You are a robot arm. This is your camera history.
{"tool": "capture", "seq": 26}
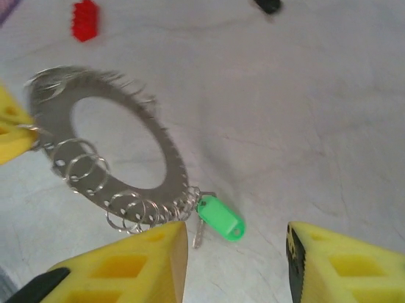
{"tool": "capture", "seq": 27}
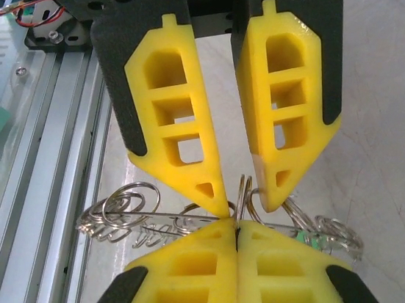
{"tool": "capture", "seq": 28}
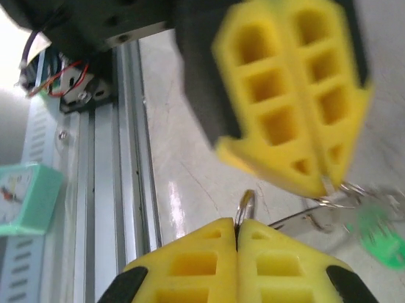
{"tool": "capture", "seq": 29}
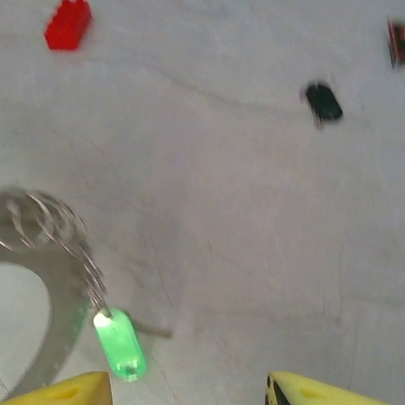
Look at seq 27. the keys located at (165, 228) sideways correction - 31 mm to the left
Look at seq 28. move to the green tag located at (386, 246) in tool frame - 108 mm to the right; 94 mm down; 79 mm forward
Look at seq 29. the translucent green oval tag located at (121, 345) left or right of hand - left
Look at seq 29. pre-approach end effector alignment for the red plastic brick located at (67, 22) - 124 mm to the left; 98 mm up
